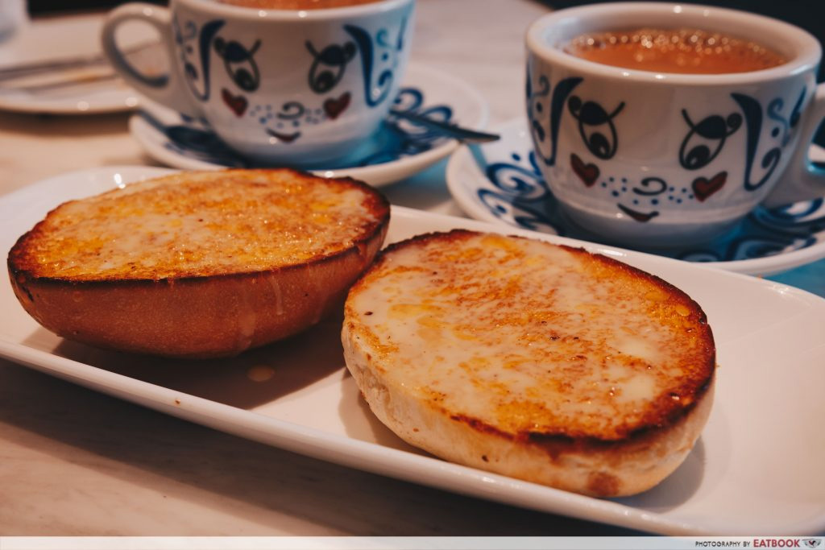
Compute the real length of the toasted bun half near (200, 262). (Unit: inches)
4.2 in
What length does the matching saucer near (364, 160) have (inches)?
5.4 in
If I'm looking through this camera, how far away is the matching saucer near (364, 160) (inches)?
18.3 in
